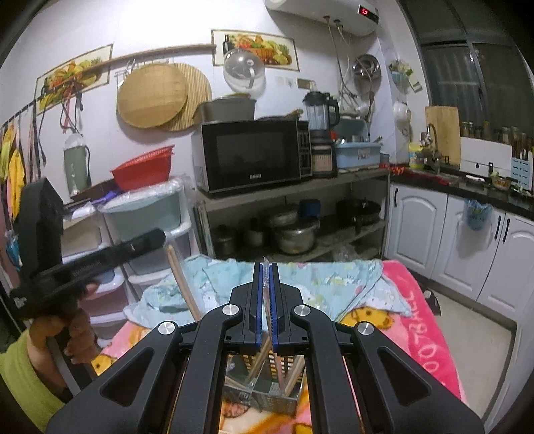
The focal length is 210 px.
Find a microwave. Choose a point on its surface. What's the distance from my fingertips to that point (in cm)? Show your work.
Where the fingertips would meet: at (266, 275), depth ≈ 12.9 cm
Microwave: at (240, 154), depth ≈ 73.0 cm
Forward = object depth - fingertip depth = 73.0 - 12.9 = 60.1 cm
Right of the fingertips ≈ -9.3 cm
Down from the fingertips ≈ -27.6 cm
Straight-line distance = √(forward² + right² + down²) = √(60.1² + (-9.3)² + (-27.6)²) = 66.8 cm
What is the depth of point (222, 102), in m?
0.652
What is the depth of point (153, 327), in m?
0.416
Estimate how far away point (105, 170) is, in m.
0.793
